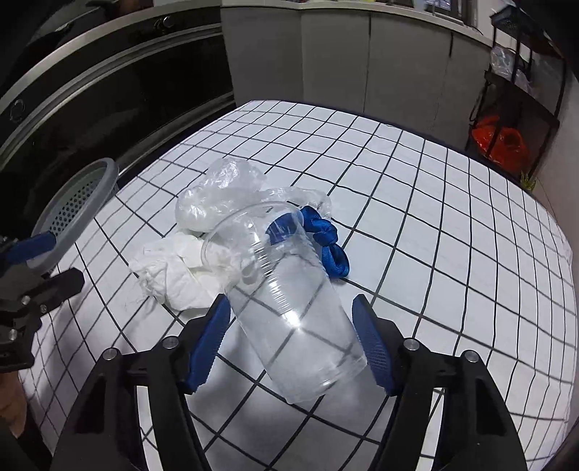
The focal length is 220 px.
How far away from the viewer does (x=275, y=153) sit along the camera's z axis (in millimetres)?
264

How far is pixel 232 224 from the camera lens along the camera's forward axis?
129 mm

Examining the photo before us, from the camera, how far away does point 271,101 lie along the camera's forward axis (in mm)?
370

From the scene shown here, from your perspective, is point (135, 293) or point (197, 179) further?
point (197, 179)

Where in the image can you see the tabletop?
(434, 225)

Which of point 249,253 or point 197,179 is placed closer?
point 249,253

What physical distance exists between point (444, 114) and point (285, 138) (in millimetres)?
892

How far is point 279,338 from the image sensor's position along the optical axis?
0.105 meters

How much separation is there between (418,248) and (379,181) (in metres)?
0.090

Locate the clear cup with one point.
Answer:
(290,304)

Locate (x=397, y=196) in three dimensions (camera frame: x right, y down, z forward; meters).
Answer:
(0.110, -0.053, 0.207)

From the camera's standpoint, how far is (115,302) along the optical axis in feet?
0.506

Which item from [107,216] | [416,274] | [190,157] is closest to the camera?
[416,274]

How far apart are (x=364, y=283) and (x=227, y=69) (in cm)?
83.0

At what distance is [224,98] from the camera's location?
0.648 m

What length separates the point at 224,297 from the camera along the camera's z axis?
4.37 inches

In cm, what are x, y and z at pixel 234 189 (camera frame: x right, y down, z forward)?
(-4.5, -4.7, 17.0)

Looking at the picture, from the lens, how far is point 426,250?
169mm

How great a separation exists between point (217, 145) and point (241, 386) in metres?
0.307
